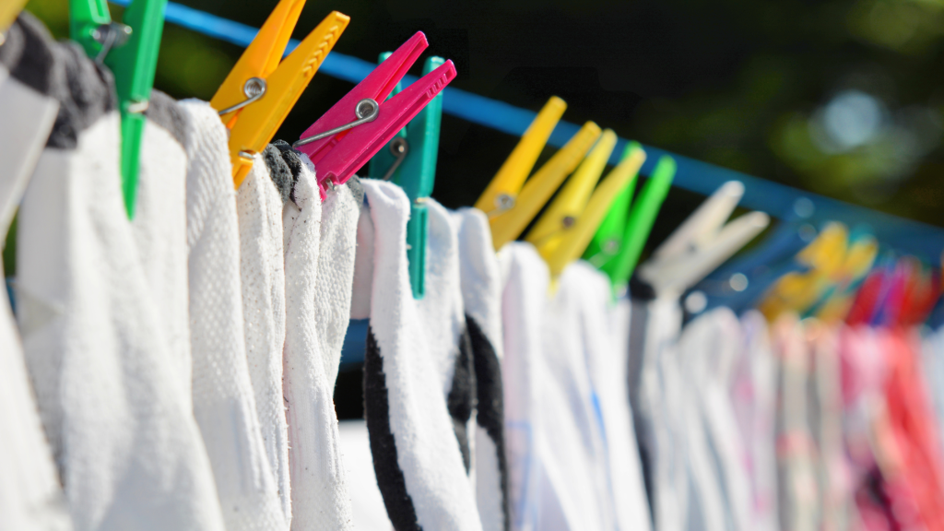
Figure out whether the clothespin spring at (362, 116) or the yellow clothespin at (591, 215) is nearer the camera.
clothespin spring
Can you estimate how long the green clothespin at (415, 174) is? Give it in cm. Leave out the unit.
8.7
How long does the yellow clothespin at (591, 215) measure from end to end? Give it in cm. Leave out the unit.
6.8
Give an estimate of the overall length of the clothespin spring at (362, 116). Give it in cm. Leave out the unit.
3.0
